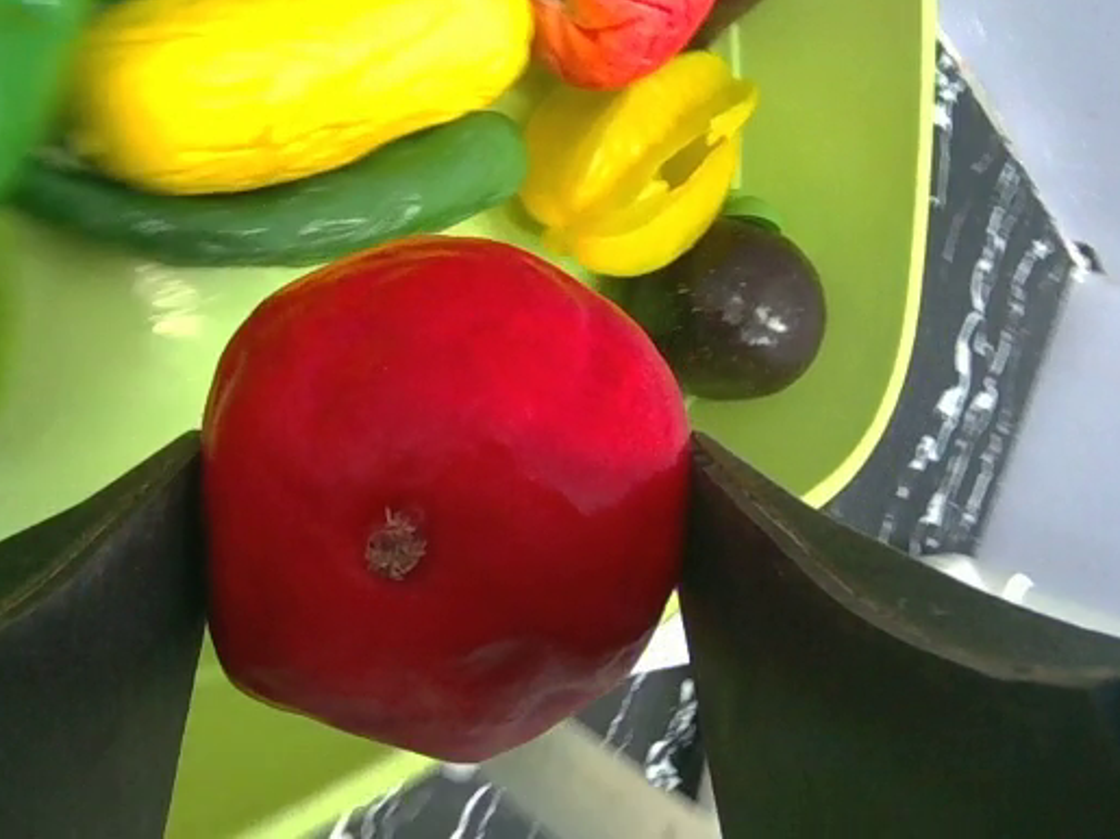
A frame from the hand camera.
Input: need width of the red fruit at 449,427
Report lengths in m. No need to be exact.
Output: Around 0.06 metres across.
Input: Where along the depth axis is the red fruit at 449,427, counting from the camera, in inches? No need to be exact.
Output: Somewhere near 4 inches.
